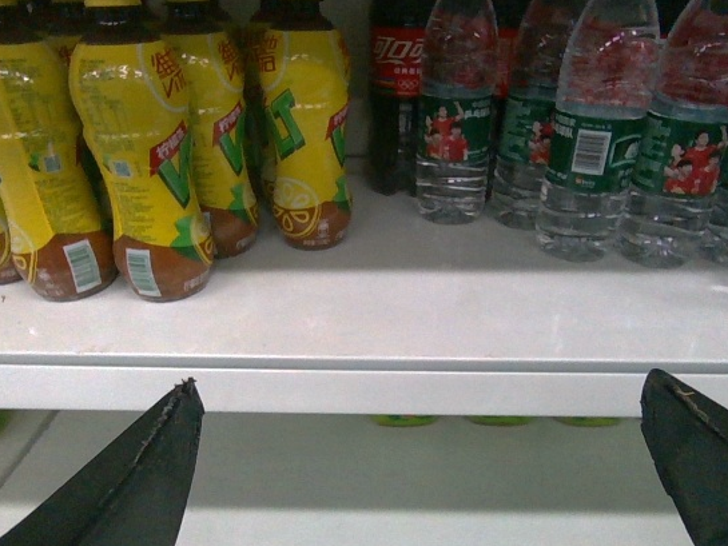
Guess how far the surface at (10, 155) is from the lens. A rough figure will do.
33 cm
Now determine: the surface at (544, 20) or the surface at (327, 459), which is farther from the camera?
the surface at (327, 459)
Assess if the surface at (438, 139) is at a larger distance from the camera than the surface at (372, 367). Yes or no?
yes
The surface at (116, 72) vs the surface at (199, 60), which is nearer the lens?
the surface at (116, 72)
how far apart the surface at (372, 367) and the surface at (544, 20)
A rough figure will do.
30 cm
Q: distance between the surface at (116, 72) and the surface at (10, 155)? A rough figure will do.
9 cm
